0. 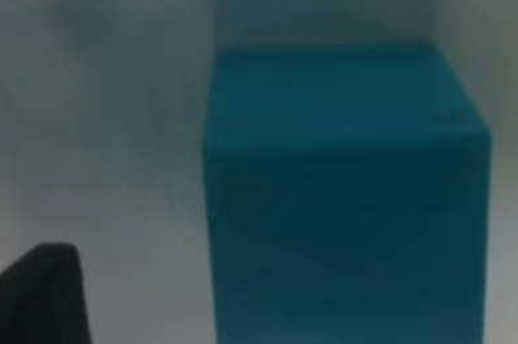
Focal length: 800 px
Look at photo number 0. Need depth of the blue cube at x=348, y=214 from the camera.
111 mm.

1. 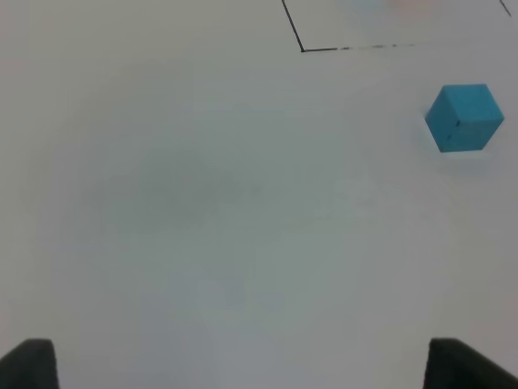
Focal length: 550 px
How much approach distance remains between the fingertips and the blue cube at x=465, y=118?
295 mm.

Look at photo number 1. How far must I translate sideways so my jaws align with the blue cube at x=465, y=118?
Right: 167 mm.

